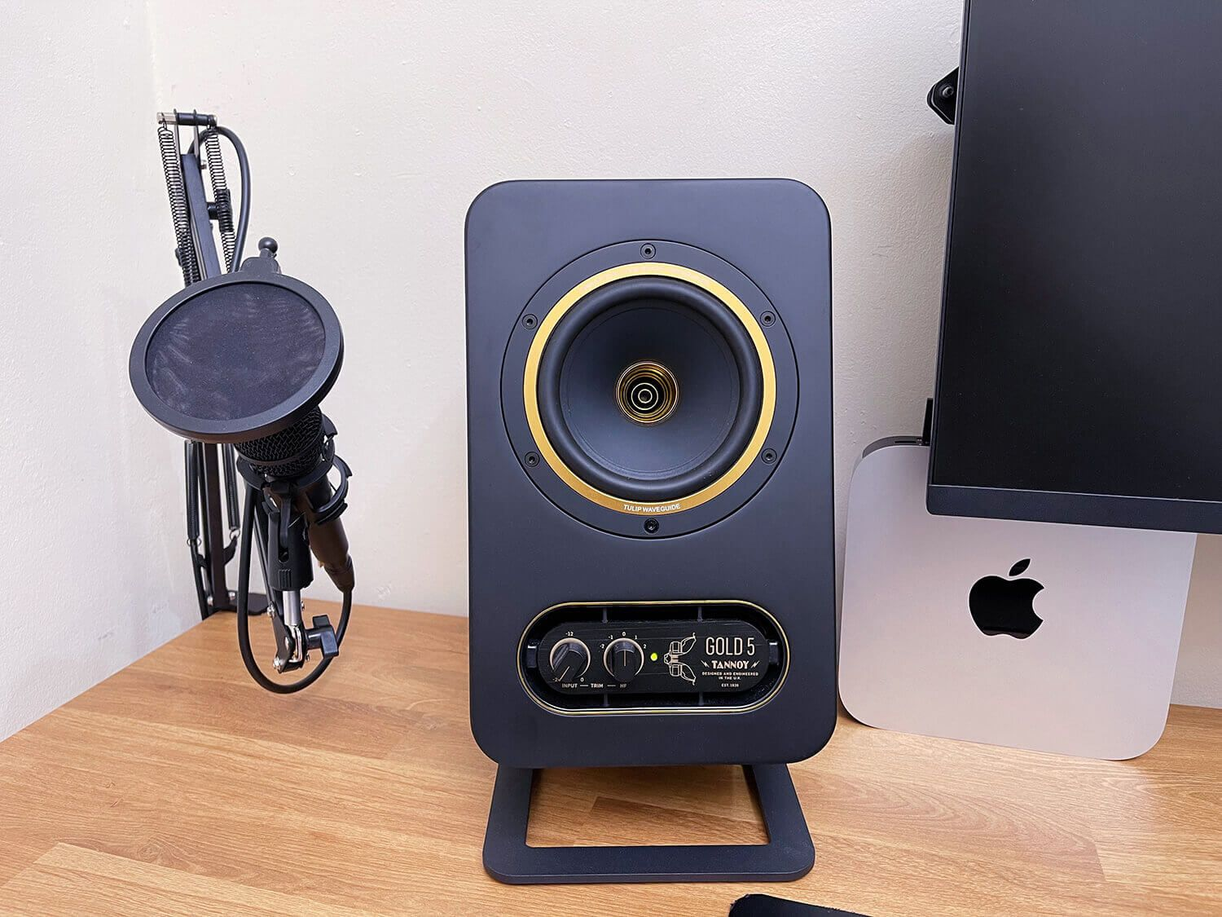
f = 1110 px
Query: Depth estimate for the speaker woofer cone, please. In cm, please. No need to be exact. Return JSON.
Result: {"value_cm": 61}
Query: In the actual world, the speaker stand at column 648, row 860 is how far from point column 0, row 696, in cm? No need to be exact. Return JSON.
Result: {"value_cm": 45}
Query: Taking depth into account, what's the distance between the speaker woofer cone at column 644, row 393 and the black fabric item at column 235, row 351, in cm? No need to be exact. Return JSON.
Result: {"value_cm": 21}
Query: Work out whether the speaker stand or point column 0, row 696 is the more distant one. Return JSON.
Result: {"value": "point column 0, row 696"}
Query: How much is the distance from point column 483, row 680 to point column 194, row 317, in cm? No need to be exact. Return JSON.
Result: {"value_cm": 23}
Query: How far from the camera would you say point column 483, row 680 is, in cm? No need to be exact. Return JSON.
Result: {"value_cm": 59}
